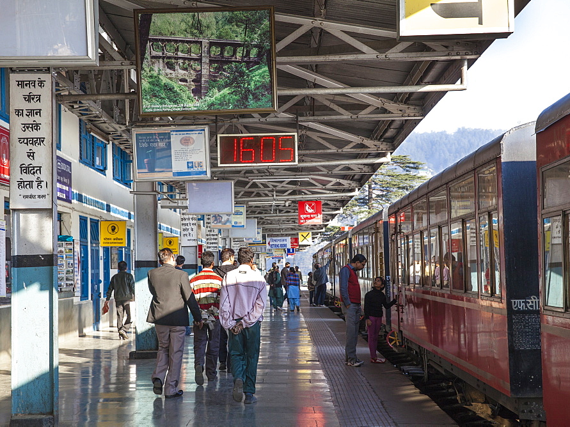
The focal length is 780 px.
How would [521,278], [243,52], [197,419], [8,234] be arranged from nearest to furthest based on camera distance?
1. [521,278]
2. [197,419]
3. [243,52]
4. [8,234]

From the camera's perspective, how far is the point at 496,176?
24.3 feet

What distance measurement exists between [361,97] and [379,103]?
376mm

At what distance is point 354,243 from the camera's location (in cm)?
2419

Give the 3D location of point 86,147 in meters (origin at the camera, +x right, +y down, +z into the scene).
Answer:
(-5.09, -1.68, 19.99)

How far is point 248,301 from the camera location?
9.37 metres

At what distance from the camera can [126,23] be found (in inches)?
499

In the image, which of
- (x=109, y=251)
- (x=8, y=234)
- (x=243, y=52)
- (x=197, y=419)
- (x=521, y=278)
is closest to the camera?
(x=521, y=278)

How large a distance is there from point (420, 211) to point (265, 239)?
190ft

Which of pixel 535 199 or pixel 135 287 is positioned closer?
pixel 535 199

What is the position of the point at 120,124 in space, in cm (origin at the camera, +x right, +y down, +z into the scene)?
(-307, -165, 1454)

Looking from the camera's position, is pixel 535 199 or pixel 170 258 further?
pixel 170 258

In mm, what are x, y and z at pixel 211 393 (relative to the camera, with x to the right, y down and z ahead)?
(-961, 2352, 10198)

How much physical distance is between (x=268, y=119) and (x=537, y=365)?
35.7ft

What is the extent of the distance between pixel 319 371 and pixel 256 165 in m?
4.44

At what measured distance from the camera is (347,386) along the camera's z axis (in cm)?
1095

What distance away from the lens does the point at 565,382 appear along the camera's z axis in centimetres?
556

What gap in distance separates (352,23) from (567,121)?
615cm

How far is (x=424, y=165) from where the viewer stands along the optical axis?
79.6m

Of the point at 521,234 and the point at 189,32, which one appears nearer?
the point at 521,234

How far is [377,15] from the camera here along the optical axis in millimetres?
10942

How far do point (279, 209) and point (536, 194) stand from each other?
36.9 m

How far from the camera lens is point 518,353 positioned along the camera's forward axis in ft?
22.7
